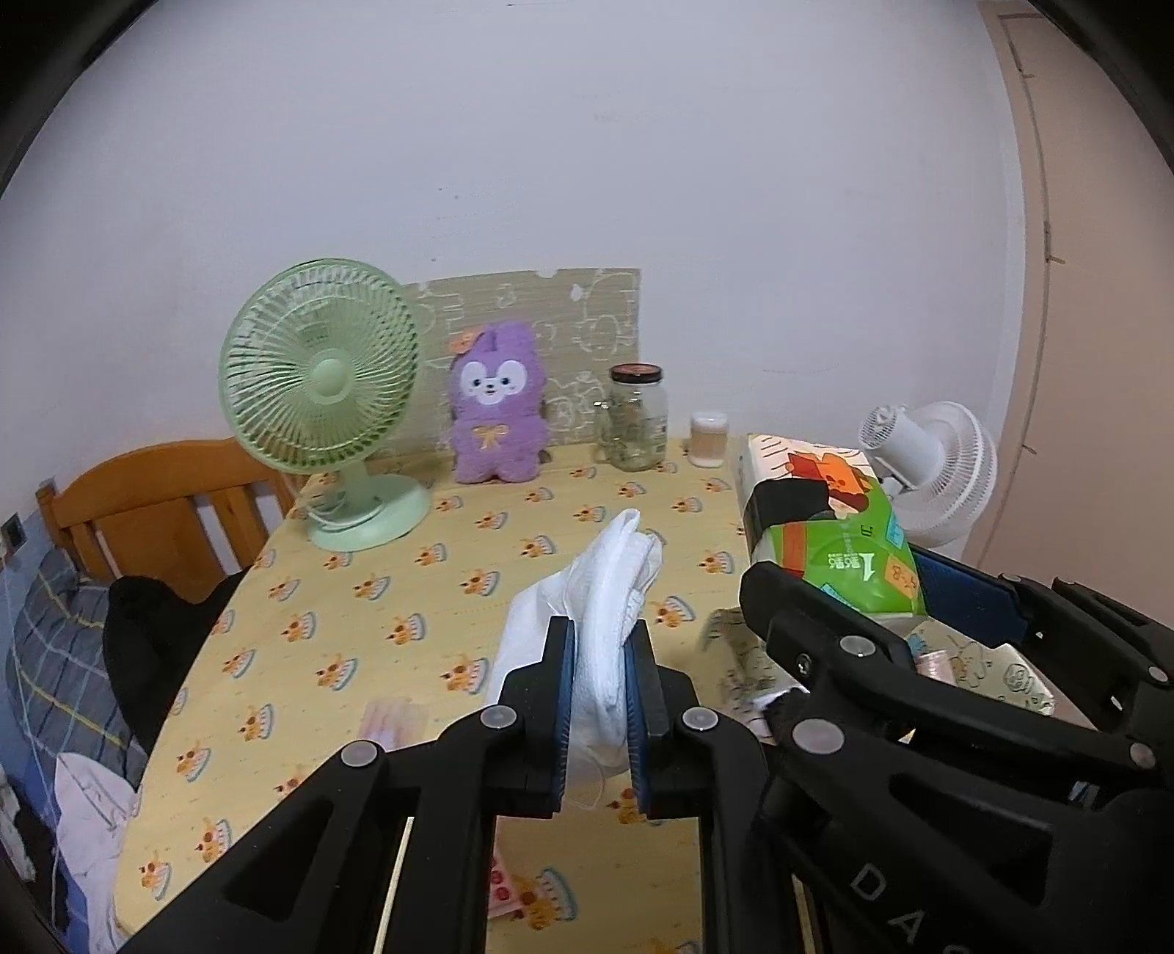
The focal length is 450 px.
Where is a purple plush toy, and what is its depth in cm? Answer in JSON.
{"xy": [495, 385], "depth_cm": 56.6}
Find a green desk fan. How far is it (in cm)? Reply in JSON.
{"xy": [320, 356], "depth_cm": 33.4}
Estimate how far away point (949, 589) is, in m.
0.101
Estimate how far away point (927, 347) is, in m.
0.722
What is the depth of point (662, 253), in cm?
58.9
